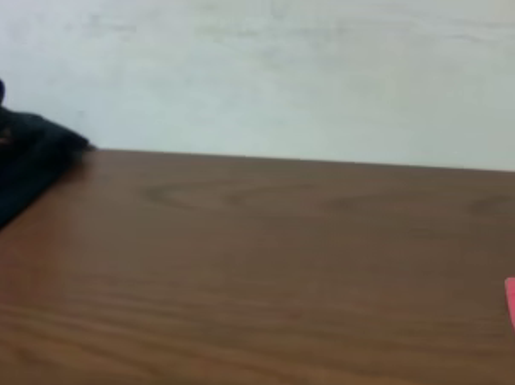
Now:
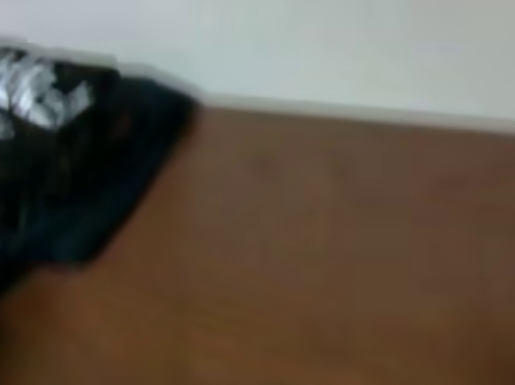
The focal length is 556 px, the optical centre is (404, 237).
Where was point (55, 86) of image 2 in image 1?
out of view
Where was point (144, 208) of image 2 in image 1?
[14, 225]
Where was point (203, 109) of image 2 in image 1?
[97, 151]
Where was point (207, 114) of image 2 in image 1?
[100, 155]
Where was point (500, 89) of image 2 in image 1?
[396, 120]
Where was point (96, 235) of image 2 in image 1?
out of view
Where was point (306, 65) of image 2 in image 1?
[207, 101]
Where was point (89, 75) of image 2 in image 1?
out of view
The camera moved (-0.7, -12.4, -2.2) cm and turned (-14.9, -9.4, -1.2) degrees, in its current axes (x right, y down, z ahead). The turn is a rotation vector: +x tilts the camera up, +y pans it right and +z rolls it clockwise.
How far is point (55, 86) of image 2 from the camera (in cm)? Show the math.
Match in image 1: out of view, so can't triangulate
Depth by eye: about 50.3 cm
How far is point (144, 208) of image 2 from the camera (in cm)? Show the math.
Match in image 1: (14, 225)
Lens distortion: small
Without the rotation = (14, 225) rotated by (14.9, 9.4, 1.2) degrees = (127, 77)
Disparity in y = 77 - 208 = -131 px
Pixels from centre = 77 - 237 = -160 px
Depth = (focal length * move down - pixels from centre * move ahead) / disparity = (556 * (-12.4) - (-160) * (-2.2)) / (-131) = (-6894.4 - 352) / (-131) = -7246.4 / (-131) = 55.3 cm
